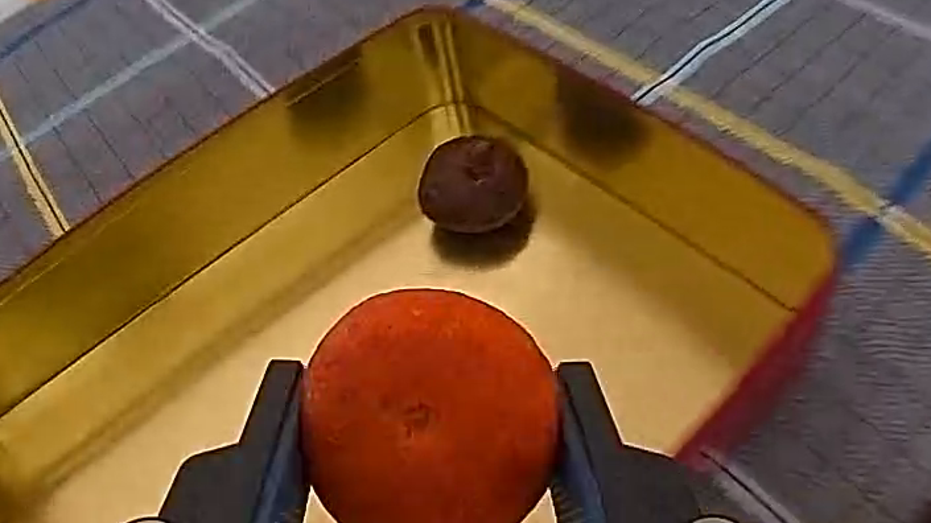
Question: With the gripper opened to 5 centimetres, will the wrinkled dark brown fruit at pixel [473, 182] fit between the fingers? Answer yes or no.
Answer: Yes

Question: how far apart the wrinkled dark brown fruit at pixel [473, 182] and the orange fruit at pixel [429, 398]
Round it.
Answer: Approx. 16 centimetres

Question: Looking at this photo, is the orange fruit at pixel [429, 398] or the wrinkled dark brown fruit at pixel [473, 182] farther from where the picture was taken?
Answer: The wrinkled dark brown fruit

